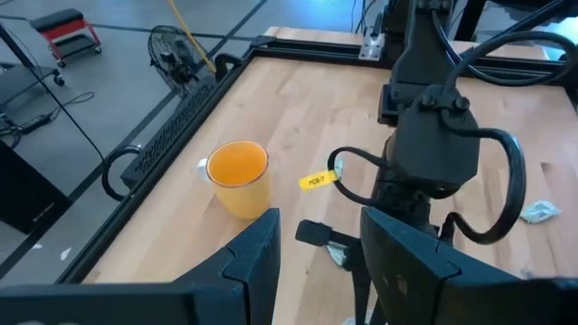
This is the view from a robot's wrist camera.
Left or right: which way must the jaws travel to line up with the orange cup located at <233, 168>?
left
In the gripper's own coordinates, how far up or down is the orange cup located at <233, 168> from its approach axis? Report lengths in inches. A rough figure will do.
down 4 inches
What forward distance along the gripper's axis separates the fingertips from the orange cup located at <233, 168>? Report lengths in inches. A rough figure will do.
12 inches
